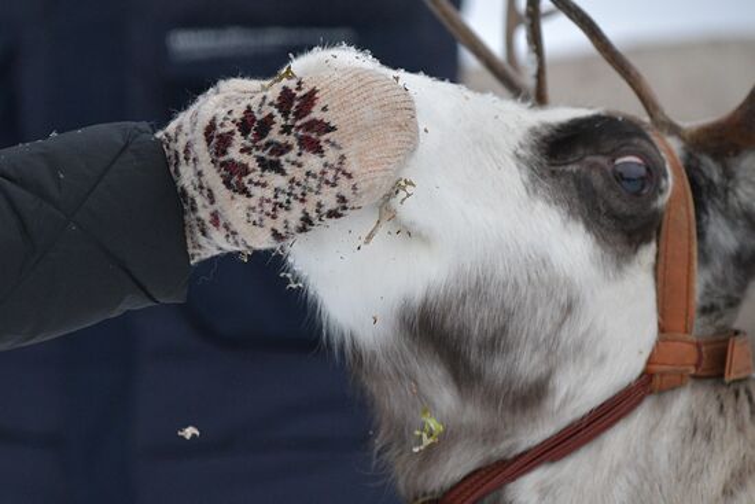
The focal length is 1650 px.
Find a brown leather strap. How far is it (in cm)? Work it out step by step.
Pixel: (676, 252)
Opposite edges: (662, 136), (677, 333)
Span in pixels = sqrt((677 - 662)^2 + (333 - 136)^2) = 198 px
Actual span ≈ 14.2 cm
Distance = focal length * actual span / span in pixels = 1650 * 14.2 / 198 = 118.3 cm
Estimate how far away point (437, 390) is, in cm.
118.0
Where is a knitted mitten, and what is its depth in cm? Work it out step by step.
Pixel: (284, 154)
Opposite edges: (180, 195), (413, 107)
Span in pixels = sqrt((413 - 180)^2 + (195 - 107)^2) = 249 px
Actual span ≈ 15.7 cm
Distance = focal length * actual span / span in pixels = 1650 * 15.7 / 249 = 104.0 cm
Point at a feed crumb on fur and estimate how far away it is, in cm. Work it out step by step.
Pixel: (387, 208)
Opposite edges: (358, 249), (409, 179)
Span in pixels = sqrt((409 - 358)^2 + (249 - 179)^2) = 87 px
Actual span ≈ 5.6 cm
Distance = focal length * actual span / span in pixels = 1650 * 5.6 / 87 = 106.2 cm
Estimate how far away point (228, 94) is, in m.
1.08
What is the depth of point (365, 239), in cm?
108.5
